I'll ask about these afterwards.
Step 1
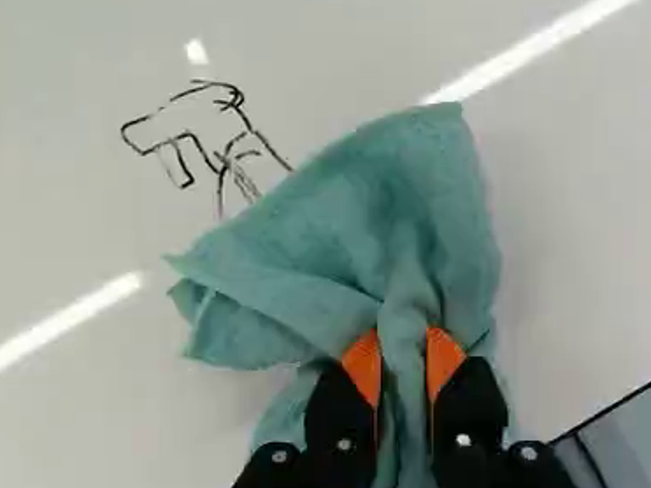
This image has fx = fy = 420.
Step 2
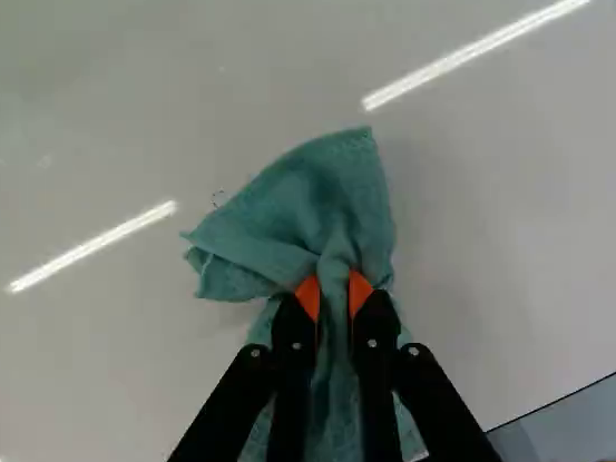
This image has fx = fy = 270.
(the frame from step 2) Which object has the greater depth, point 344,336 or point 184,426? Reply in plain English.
Point 184,426 is farther.
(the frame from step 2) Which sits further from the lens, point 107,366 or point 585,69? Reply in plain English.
Point 107,366.
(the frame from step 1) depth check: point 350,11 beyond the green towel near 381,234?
Yes.
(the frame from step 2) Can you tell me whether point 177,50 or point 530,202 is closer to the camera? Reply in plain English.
point 530,202
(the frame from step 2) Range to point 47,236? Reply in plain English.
That's 25.9 cm.
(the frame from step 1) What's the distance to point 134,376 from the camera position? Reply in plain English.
Somewhere near 23.5 cm.
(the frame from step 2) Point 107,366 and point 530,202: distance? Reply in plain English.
approx 37.6 cm
